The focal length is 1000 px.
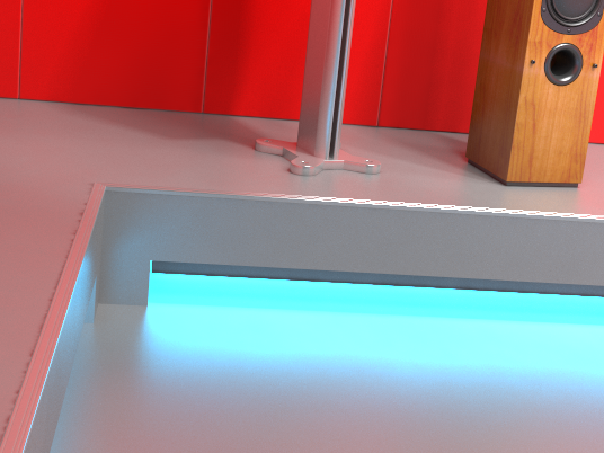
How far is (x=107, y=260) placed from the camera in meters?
2.06

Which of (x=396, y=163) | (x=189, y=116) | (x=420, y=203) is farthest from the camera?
(x=189, y=116)

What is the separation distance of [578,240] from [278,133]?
0.86m

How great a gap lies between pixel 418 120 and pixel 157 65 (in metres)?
0.76

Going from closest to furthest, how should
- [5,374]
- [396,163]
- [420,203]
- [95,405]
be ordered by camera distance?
[5,374] → [95,405] → [420,203] → [396,163]

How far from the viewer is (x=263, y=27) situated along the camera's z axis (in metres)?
2.72

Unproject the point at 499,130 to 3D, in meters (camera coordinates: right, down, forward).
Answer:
(0.47, -0.23, 2.37)

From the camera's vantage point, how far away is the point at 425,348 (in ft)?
6.67

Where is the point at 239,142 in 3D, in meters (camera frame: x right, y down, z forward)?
(-0.16, -0.21, 2.50)

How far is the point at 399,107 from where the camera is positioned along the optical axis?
9.31ft

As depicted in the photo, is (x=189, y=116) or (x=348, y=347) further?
(x=189, y=116)

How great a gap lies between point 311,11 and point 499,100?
50cm

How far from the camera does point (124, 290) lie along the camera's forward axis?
2.09m

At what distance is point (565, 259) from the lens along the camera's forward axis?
7.12 feet

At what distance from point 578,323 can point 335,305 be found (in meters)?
0.55

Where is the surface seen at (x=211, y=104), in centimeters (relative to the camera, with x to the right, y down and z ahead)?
(-25, -34, 278)

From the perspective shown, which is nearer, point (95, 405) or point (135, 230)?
point (95, 405)

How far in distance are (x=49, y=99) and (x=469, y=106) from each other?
3.88 ft

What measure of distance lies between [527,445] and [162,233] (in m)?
0.83

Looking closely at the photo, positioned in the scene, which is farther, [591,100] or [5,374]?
[591,100]

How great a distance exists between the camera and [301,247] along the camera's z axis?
210cm

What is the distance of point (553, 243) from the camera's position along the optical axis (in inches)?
84.9

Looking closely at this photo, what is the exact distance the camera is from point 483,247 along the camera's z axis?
7.02ft
